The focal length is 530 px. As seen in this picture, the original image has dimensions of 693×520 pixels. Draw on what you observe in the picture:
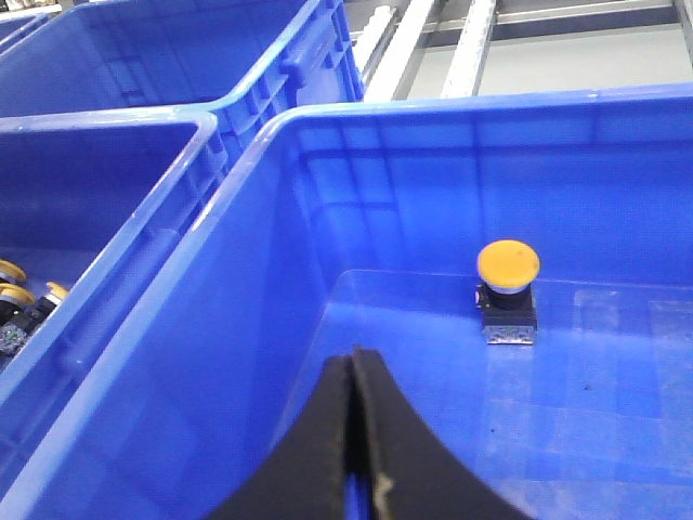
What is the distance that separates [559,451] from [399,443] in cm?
28.3

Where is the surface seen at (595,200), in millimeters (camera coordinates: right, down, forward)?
(156, -30, 341)

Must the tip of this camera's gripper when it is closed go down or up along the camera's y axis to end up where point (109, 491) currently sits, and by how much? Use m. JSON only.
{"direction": "down", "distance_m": 0.076}

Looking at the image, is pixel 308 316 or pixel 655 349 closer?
pixel 655 349

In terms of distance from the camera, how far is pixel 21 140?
464 mm

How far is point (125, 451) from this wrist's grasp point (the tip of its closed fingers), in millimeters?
177

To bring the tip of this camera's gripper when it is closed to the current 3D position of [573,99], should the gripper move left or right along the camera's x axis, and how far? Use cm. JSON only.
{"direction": "right", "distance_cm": 12.4}

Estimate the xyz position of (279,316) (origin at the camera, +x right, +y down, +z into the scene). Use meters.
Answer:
(-0.050, 0.048, 0.370)

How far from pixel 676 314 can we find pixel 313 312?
0.255 m

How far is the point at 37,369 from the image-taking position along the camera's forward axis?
27.2cm

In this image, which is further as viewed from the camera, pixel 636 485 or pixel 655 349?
pixel 655 349

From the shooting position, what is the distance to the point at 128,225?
317 mm

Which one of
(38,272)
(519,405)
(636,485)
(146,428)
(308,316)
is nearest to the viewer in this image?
(146,428)

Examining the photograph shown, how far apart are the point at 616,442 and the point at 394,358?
0.149 m

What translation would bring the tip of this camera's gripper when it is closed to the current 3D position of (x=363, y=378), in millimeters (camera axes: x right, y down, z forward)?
(2, -7, -18)

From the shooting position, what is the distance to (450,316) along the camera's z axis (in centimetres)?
40.3

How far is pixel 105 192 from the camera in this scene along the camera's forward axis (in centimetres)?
48.1

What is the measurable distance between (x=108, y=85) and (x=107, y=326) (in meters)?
0.548

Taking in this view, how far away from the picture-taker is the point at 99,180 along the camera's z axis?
18.59 inches

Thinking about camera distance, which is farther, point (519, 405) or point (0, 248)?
point (0, 248)

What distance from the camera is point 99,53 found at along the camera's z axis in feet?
2.341

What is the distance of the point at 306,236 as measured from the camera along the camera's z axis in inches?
15.92

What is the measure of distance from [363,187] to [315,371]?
0.466 feet

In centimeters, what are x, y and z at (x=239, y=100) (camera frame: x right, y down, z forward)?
(-8.5, -11.4, 40.8)

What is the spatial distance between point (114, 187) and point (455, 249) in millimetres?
302

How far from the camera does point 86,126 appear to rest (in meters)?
0.428

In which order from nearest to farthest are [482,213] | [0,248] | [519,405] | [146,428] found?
[146,428] → [519,405] → [482,213] → [0,248]
